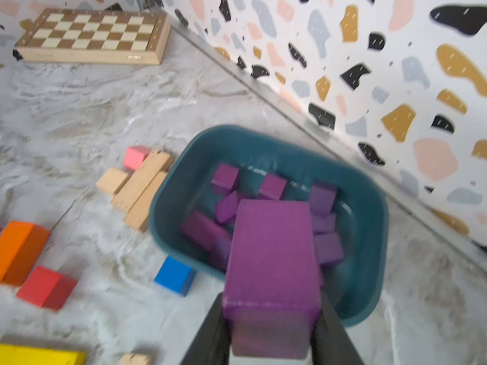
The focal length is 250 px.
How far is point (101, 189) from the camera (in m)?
0.323
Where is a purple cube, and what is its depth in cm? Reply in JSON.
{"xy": [272, 291], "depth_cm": 7.6}
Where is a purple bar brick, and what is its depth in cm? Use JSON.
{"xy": [328, 245], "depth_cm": 28.2}
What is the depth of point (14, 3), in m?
0.464
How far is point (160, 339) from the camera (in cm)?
25.3
